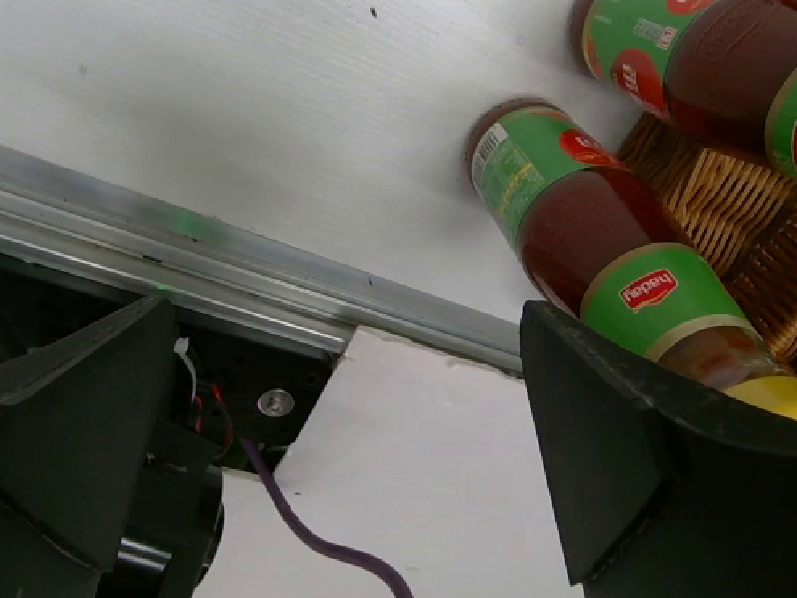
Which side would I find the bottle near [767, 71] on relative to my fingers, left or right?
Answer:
For alignment with the bottle near [767, 71], the direction of travel is right.
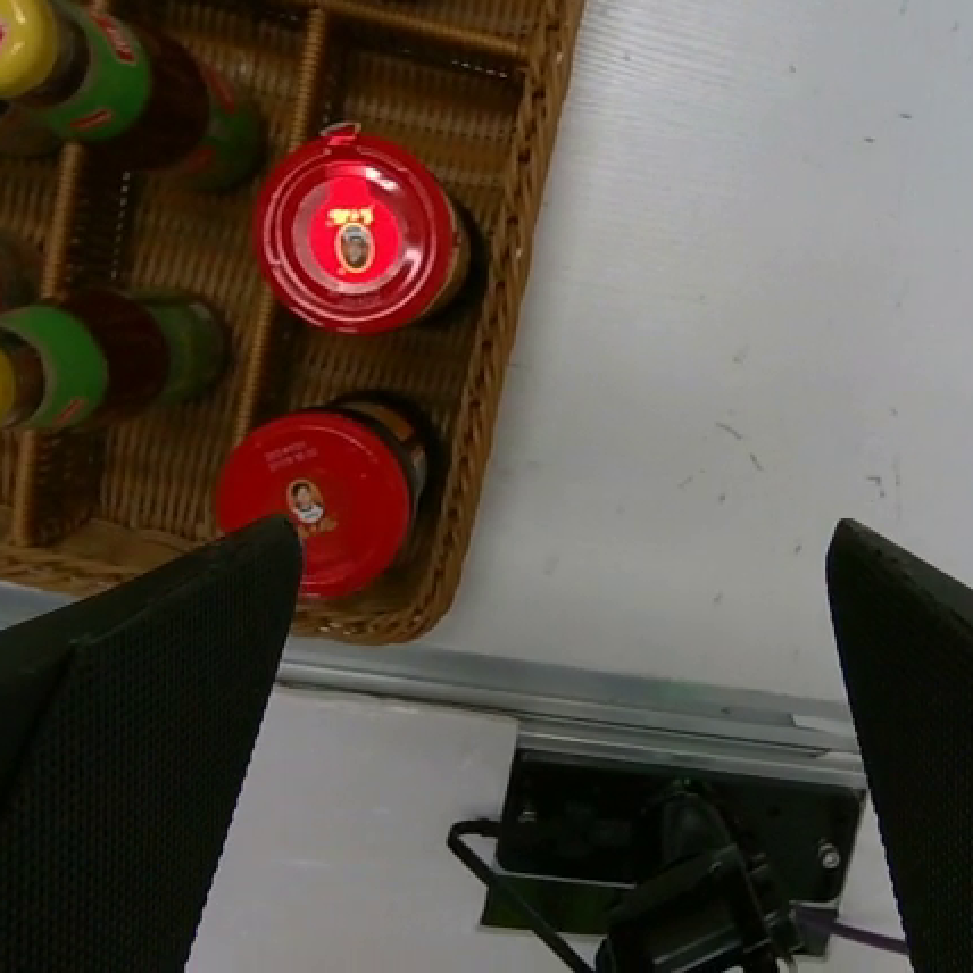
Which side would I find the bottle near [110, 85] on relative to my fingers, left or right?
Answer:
For alignment with the bottle near [110, 85], the direction of travel is left.
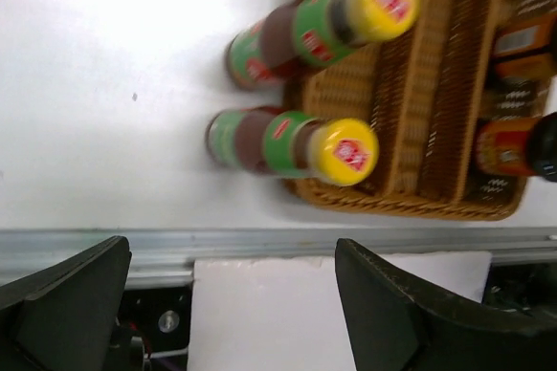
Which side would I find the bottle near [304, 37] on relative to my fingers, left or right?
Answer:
For alignment with the bottle near [304, 37], the direction of travel is right.
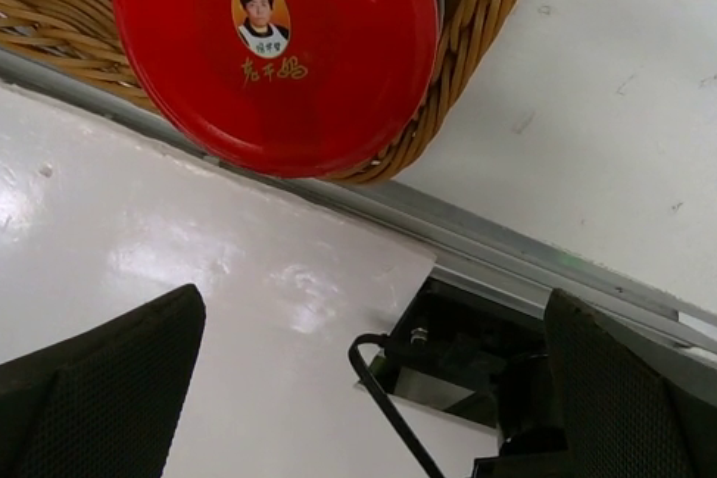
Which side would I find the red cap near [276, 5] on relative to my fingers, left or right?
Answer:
For alignment with the red cap near [276, 5], the direction of travel is left.
